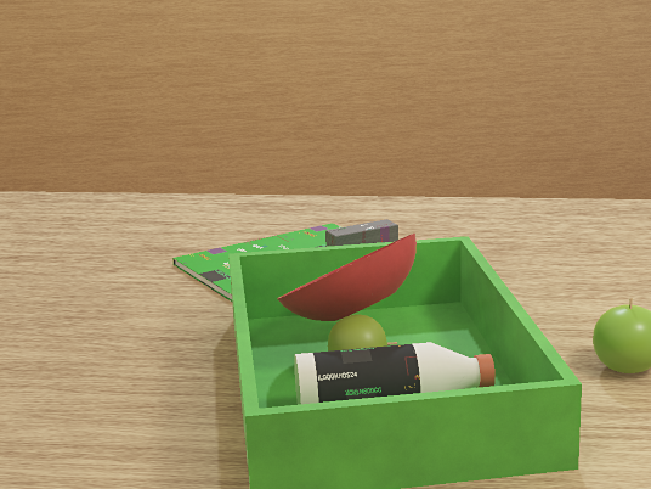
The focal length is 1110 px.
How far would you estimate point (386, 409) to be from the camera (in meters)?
0.836

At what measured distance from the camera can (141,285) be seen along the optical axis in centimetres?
132.1

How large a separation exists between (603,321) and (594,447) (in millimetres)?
157

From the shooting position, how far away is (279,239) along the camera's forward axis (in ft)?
4.711

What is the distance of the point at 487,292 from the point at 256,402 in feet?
1.088

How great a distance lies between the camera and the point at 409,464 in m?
0.853

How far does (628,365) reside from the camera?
3.313 feet

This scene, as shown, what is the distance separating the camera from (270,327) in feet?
3.845

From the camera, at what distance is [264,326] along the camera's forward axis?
3.858 ft

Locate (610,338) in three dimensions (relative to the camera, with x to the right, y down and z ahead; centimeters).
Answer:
(26.3, 8.7, 101.0)

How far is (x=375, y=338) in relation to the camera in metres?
1.017

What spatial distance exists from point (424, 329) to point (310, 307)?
17.4 cm

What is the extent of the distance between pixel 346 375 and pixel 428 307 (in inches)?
11.43

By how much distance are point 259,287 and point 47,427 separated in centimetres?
28.8

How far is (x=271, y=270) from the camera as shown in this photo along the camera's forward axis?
3.880 ft

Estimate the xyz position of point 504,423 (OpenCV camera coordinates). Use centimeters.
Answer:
(13.9, 13.9, 85.2)

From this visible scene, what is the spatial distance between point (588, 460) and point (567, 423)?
4.9cm

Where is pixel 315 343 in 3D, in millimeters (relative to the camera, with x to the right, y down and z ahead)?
(-10, 101, 1127)
